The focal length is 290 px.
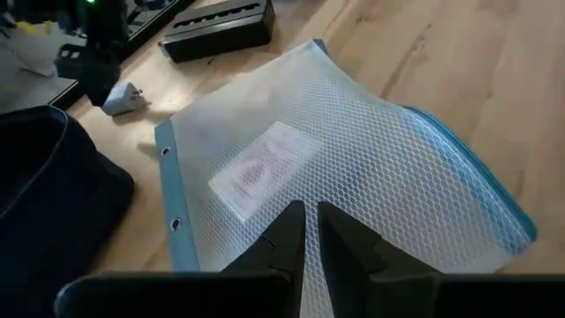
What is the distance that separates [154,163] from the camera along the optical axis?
355 millimetres

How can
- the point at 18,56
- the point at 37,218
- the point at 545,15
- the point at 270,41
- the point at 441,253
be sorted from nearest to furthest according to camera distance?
the point at 441,253 < the point at 37,218 < the point at 545,15 < the point at 270,41 < the point at 18,56

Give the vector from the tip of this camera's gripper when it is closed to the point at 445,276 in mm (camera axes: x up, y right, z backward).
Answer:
(5, 10, 74)

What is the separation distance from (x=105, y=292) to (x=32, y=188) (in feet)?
0.95

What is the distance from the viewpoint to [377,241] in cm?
7.1

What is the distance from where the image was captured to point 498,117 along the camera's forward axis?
26.9 centimetres

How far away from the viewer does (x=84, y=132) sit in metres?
0.32

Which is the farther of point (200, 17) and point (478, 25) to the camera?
point (200, 17)

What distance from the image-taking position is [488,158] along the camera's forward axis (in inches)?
9.78

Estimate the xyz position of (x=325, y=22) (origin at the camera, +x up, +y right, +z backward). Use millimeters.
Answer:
(217, 63, -444)

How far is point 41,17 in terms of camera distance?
0.29m

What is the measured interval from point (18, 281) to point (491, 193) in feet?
1.18

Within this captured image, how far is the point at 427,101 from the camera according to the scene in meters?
0.30

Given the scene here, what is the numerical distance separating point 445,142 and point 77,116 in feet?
1.74

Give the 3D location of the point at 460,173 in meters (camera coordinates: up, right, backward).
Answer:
(-0.008, 0.109, -0.177)

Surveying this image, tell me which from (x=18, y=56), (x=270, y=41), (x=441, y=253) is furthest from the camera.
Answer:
(x=18, y=56)

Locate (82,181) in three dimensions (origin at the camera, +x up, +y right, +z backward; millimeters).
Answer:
(-20, -206, -288)

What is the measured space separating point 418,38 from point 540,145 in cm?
19.5

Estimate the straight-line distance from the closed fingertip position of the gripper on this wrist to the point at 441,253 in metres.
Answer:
0.11

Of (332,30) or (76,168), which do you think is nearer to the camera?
(76,168)

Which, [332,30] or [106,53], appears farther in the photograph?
[332,30]

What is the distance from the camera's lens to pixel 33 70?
2756 millimetres

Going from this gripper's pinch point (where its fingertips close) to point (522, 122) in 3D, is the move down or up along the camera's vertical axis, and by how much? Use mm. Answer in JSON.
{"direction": "up", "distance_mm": 55}

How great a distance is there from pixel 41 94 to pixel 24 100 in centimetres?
16.7

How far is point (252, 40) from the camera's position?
44.6cm

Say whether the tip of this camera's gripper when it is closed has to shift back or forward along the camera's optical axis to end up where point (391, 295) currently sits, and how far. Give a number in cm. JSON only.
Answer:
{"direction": "back", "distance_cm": 6.1}

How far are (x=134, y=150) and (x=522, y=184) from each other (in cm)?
42.2
